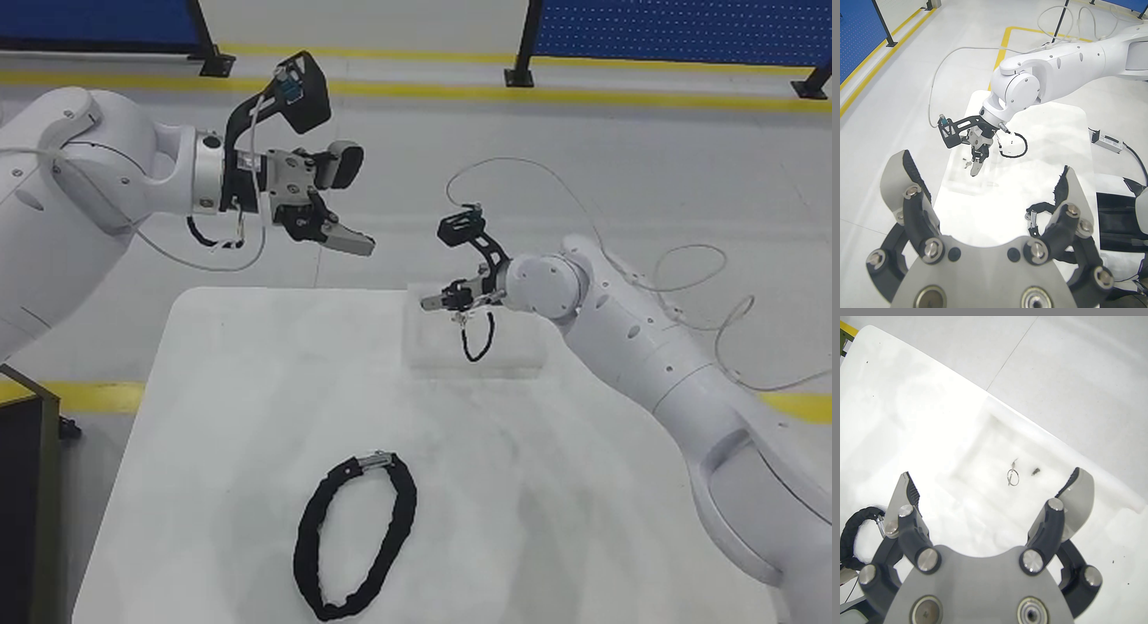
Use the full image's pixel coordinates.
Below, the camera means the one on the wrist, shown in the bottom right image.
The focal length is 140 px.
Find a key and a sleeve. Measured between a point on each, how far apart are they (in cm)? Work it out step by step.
Key: at (1013, 473), depth ≈ 23.1 cm
Sleeve: at (850, 525), depth ≈ 33.2 cm
Offset in the image plane ≈ 41.7 cm
Depth offset = 33.2 - 23.1 = 10.1 cm
Distance = √(offset in the image plane² + depth offset²) = √(41.7² + 10.1²) = 42.9 cm
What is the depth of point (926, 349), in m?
0.976
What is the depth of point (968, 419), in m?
0.259
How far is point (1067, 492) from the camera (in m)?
0.079
